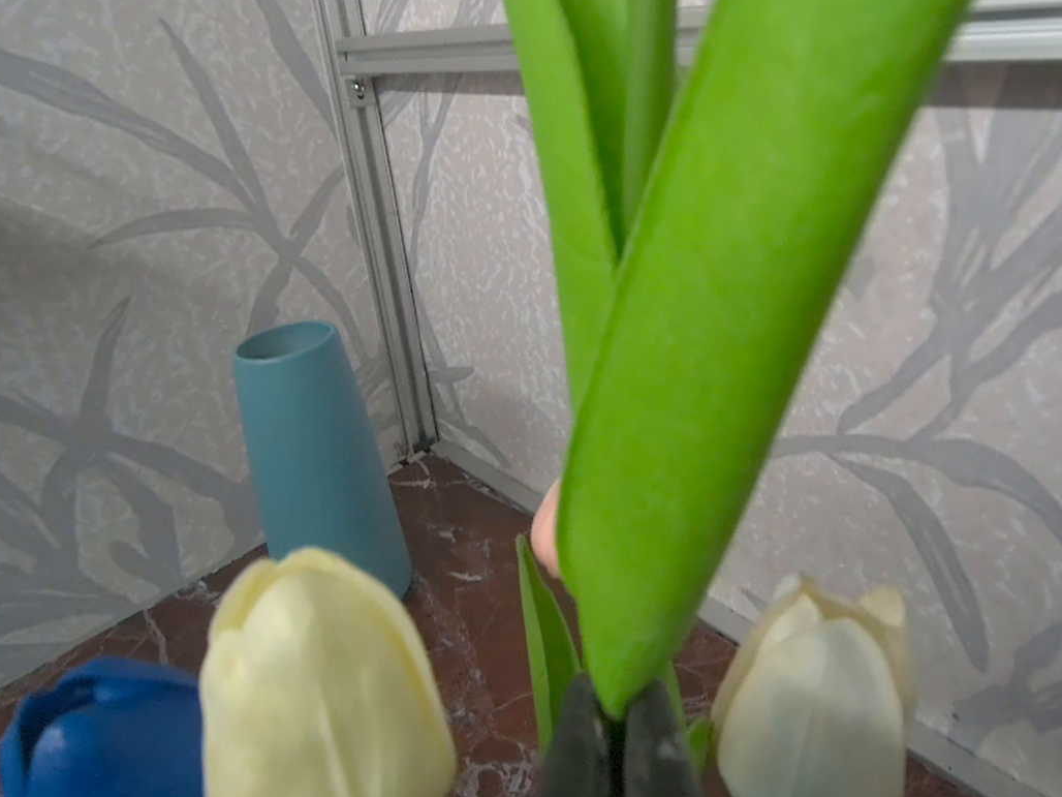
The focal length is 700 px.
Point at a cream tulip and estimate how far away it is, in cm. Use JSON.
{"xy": [329, 725], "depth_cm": 9.3}
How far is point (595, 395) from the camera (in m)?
0.07
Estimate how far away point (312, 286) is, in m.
0.72
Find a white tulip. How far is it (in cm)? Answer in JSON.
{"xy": [816, 725], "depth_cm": 11.8}
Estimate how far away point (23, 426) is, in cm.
57.0
